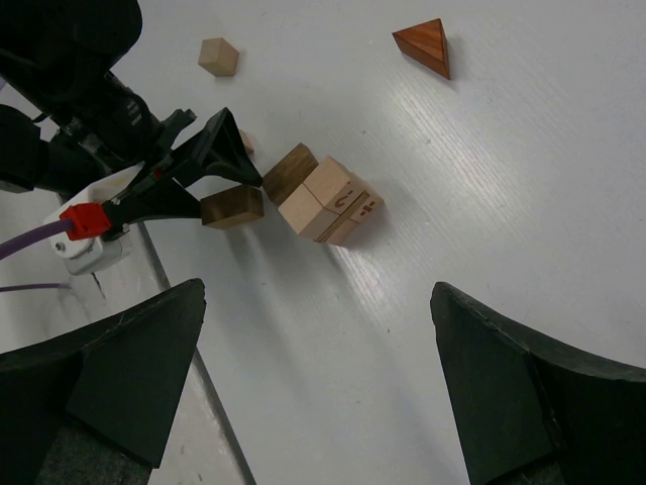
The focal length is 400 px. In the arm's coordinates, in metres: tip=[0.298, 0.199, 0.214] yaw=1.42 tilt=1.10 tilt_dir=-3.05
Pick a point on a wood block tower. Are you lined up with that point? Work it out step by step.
Wood block tower: pixel (328, 202)
Spot straight below the gripper: (433, 299)
Gap right in the image ≈ -0.058 m
Gap up in the image ≈ 0.071 m
Image right, in the arm's axes = (cos(yaw), sin(yaw)) = (cos(1.42), sin(1.42)) = (0.150, 0.989)
Image up, in the arm's axes = (-sin(yaw), cos(yaw)) = (-0.989, 0.150)
Move = gap right × image right + gap up × image up = -0.058 × (0.150, 0.989) + 0.071 × (-0.989, 0.150) = (-0.079, -0.047) m
Goal = tip + move = (0.298, 0.199) + (-0.079, -0.047) = (0.219, 0.152) m
Length of the move = √((-0.079)² + (-0.047)²) = 0.092 m
Lined up (within 0.02 m)? 0.092 ≥ 0.02, so no
